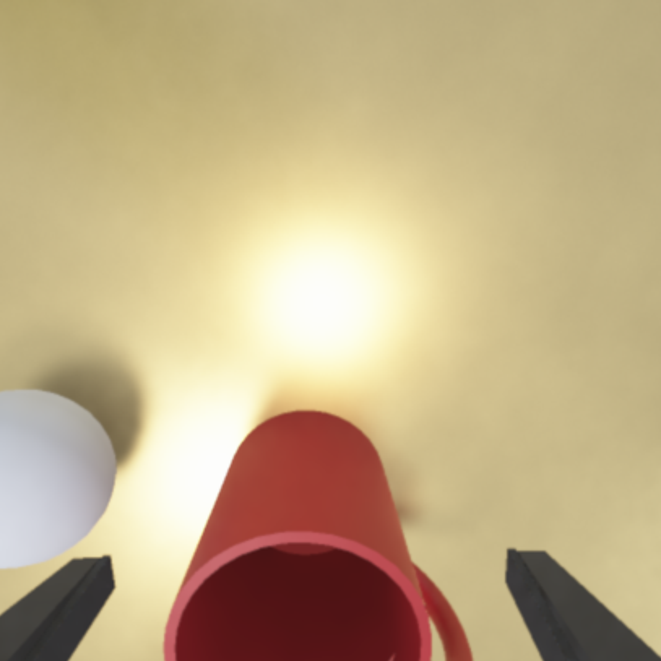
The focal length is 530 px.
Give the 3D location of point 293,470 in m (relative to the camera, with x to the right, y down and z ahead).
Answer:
(-0.012, 0.045, 0.169)

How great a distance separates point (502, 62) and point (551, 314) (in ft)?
0.330

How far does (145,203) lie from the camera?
21.9 centimetres

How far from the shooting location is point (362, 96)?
21.5cm

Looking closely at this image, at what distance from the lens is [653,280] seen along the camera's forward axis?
0.228m

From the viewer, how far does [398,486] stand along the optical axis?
0.786 ft

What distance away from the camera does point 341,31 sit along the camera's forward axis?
21.1cm

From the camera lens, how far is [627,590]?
25.1cm

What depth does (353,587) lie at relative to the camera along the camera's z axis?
0.205m

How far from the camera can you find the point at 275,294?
0.225 m

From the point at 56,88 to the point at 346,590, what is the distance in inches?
8.80

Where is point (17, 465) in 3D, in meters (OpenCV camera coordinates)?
(-0.103, 0.044, 0.173)

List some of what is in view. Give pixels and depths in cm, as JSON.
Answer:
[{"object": "ball", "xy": [13, 478], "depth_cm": 17.1}, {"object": "mug", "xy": [307, 608], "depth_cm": 20.2}]
